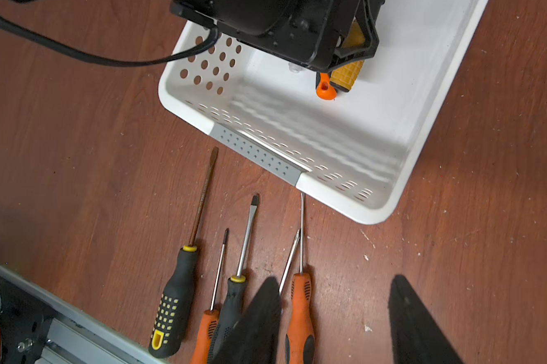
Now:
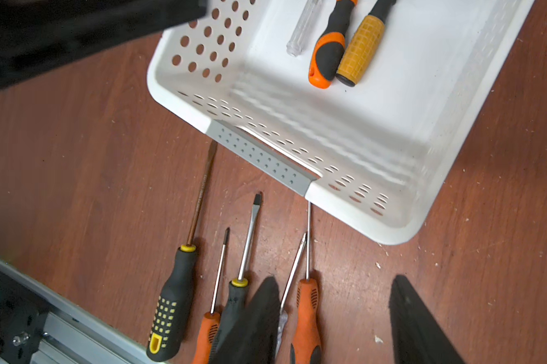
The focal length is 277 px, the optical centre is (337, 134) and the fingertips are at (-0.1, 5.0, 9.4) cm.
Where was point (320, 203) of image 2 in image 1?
[309, 190]
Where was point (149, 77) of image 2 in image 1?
[160, 87]
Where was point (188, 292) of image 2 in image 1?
[189, 290]
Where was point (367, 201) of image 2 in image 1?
[352, 191]
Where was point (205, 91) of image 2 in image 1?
[208, 102]
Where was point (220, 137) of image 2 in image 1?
[222, 137]
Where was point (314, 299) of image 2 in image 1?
[307, 291]
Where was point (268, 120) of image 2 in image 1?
[264, 128]
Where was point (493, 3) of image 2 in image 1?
[459, 21]
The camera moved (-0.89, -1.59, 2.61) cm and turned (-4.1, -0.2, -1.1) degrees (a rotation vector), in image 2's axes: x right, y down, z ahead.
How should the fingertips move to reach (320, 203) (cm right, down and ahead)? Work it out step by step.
Same point in image 1: (309, 190)
Lens distortion: small
Without the rotation = (309, 190) rotated by (4.1, 0.2, 1.1) degrees = (309, 169)
Disparity in y = 169 − 203 = -34 px
Pixels from centre = 169 − 134 = 35 px
Depth = (focal length × move down − pixels from centre × move ahead) ÷ disparity = (277 × (-1.59) − 35 × 2.61) ÷ (-34) = (-440.43 − 91.35) ÷ (-34) = -531.78 ÷ (-34) = 15.6 cm
Right of the camera ≈ -1.0 cm
Down from the camera ≈ 3.6 cm
Offset = (right, down, depth) − fingertips = (-1.0, 3.6, 15.6) − (-0.1, 5.0, 9.4) = (-0.9, -1.4, 6.2) cm
If I closed now, would that point be between the fingertips? no
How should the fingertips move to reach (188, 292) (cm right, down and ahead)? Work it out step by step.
Same point in image 1: (189, 290)
Lens distortion: small
Without the rotation = (189, 290) rotated by (4.1, 0.2, 1.1) degrees = (193, 262)
Disparity in y = 262 − 292 = -30 px
Pixels from centre = 262 − 134 = 128 px
Depth = (focal length × move down − pixels from centre × move ahead) ÷ disparity = (277 × (-1.59) − 128 × 2.61) ÷ (-30) = (-440.43 − 334.08) ÷ (-30) = -774.51 ÷ (-30) = 25.8 cm
Right of the camera ≈ -13.8 cm
Down from the camera ≈ 13.8 cm
Offset = (right, down, depth) − fingertips = (-13.8, 13.8, 25.8) − (-0.1, 5.0, 9.4) = (-13.7, 8.8, 16.4) cm
If I closed now, would that point be between the fingertips? no
